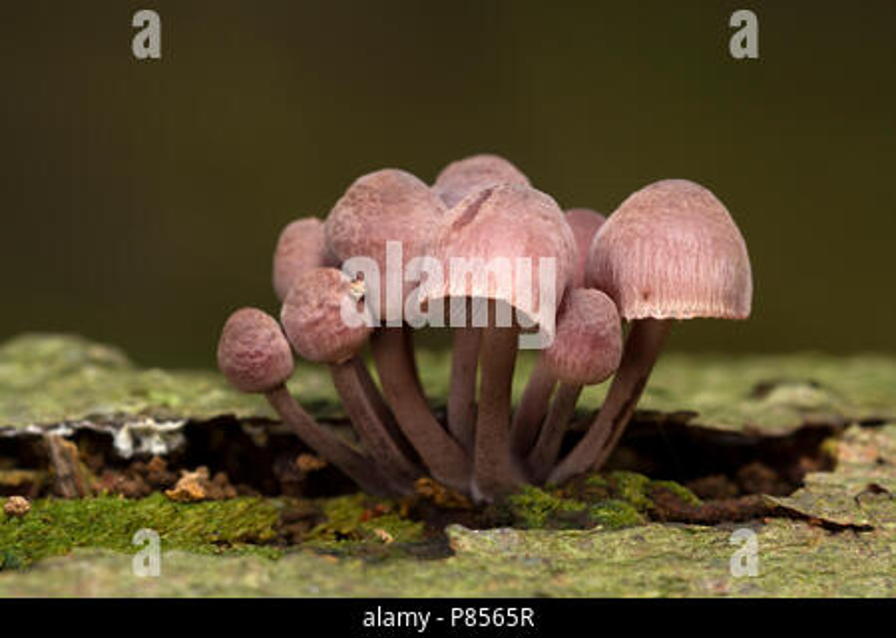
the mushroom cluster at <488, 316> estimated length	68mm
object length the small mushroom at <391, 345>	40mm
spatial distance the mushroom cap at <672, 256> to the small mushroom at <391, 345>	41mm
